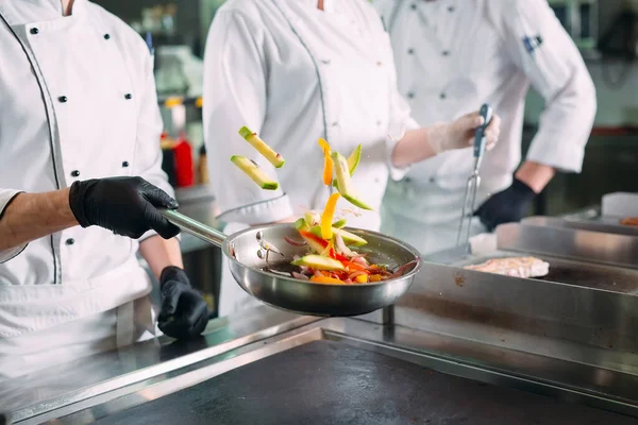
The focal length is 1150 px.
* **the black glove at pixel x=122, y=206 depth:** 1.8 m
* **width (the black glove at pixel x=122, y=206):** 0.1 m
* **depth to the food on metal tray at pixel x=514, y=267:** 2.2 m
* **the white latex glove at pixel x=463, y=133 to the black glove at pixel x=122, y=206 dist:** 1.0 m
